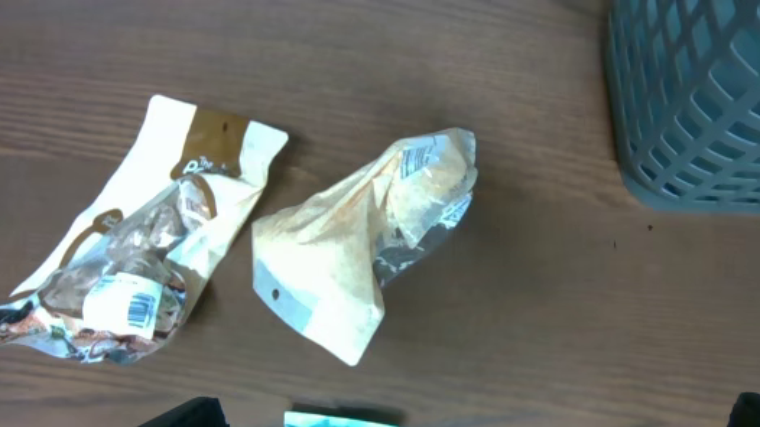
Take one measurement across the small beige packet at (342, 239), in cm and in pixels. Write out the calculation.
Real size ≈ 16.9 cm
Edge pixels: (285, 320), (416, 138)
Size in the image = √((416 - 285)² + (320 - 138)²) = 224 px
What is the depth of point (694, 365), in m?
0.37
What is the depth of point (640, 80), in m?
0.35
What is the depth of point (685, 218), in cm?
41.5
